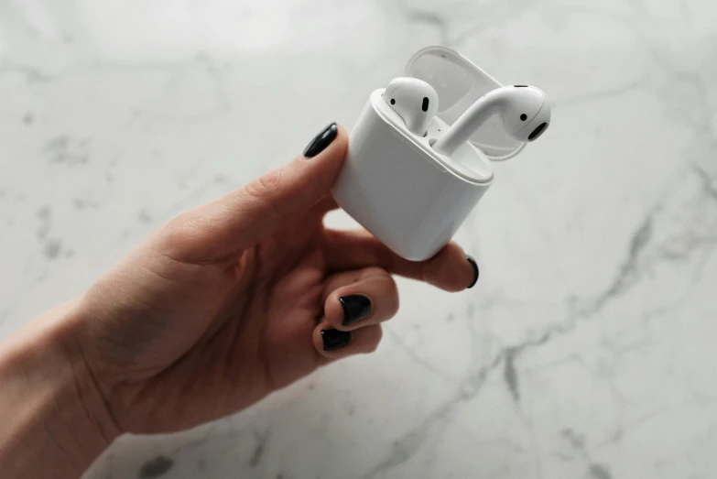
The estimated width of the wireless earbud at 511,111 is 0.5 in.
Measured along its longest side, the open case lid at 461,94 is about 1.7 in.
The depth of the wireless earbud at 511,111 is 10.6 in.
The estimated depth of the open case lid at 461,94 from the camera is 11.8 in.
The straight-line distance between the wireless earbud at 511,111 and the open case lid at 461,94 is 1.3 in.
